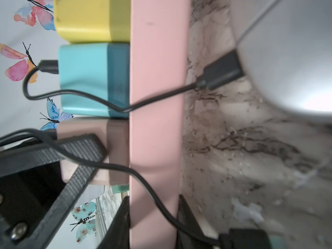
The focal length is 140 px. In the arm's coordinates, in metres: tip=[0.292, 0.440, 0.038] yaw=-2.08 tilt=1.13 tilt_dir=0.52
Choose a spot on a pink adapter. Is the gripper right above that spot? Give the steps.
Pink adapter: at (118, 141)
Where the gripper would land: (186, 194)
Gap right in the image ≈ -0.002 m
Gap up in the image ≈ 0.041 m
Image right, in the arm's axes = (cos(yaw), sin(yaw)) = (cos(-2.08), sin(-2.08)) = (-0.487, -0.873)
Image up, in the arm's axes = (-sin(yaw), cos(yaw)) = (0.873, -0.487)
Move = gap right × image right + gap up × image up = -0.002 × (-0.487, -0.873) + 0.041 × (0.873, -0.487) = (0.037, -0.018) m
Target = tip + move = (0.292, 0.440) + (0.037, -0.018) = (0.329, 0.422) m
Distance to move = √(0.037² + (-0.018)²) = 0.041 m
Lined up (within 0.02 m)? 0.041 ≥ 0.02, so no
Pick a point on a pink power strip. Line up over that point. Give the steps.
Pink power strip: at (156, 64)
Where the gripper would land: (186, 194)
Gap right in the image ≈ 0.030 m (measured in the arm's xy plane; from this camera angle, the point appears left of the landing spot)
Gap up in the image ≈ 0.075 m
Image right, in the arm's axes = (cos(yaw), sin(yaw)) = (cos(-2.08), sin(-2.08)) = (-0.487, -0.873)
Image up, in the arm's axes = (-sin(yaw), cos(yaw)) = (0.873, -0.487)
Move = gap right × image right + gap up × image up = 0.030 × (-0.487, -0.873) + 0.075 × (0.873, -0.487) = (0.051, -0.063) m
Target = tip + move = (0.292, 0.440) + (0.051, -0.063) = (0.343, 0.377) m
Distance to move = √(0.051² + (-0.063)²) = 0.081 m
Lined up before moving (within 0.02 m)? 0.081 ≥ 0.02, so no
